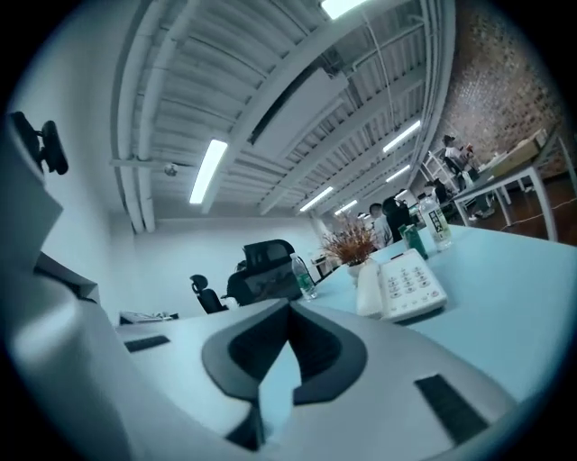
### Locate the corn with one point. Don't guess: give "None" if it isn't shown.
None

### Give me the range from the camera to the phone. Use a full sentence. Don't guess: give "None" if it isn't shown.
Looking through the camera, the phone is about 19 cm away.

